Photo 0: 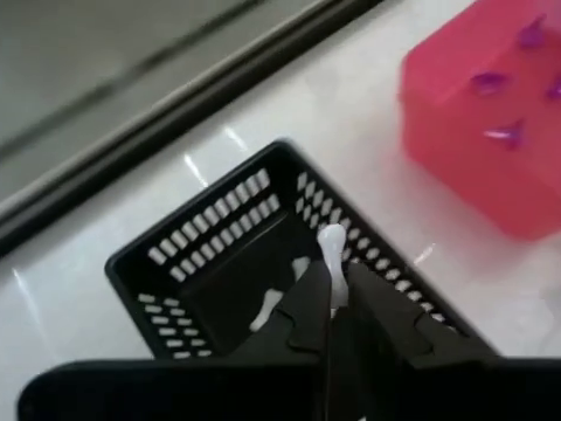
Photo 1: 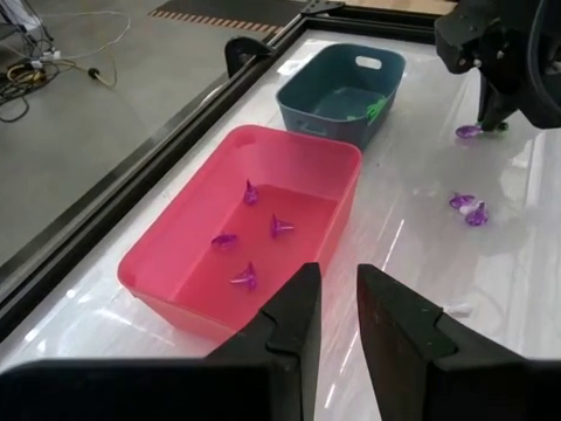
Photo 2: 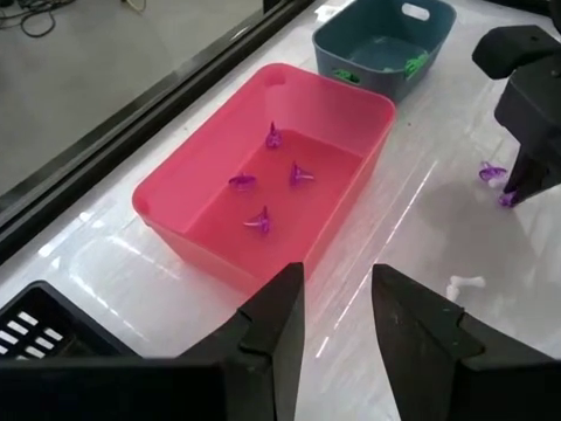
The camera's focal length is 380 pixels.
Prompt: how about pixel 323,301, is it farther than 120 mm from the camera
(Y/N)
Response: Y

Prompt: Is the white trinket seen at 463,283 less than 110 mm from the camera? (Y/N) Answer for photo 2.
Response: N

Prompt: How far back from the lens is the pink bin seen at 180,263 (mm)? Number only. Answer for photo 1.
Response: 318

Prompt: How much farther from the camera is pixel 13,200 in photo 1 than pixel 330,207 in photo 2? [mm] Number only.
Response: 1440

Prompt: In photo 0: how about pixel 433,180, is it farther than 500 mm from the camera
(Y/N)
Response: N

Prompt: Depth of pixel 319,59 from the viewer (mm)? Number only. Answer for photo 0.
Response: 297

